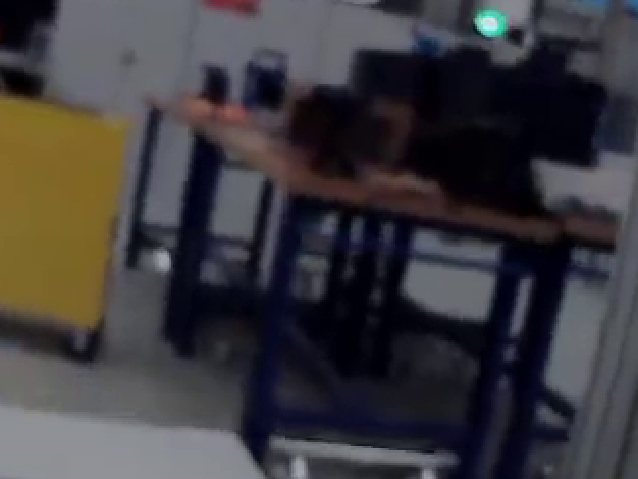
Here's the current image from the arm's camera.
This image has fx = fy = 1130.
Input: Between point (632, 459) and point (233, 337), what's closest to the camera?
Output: point (632, 459)
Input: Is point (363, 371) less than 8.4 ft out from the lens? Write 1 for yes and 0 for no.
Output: 0
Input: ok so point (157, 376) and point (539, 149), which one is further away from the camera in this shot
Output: point (157, 376)
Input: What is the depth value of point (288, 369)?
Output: around 14.6 ft
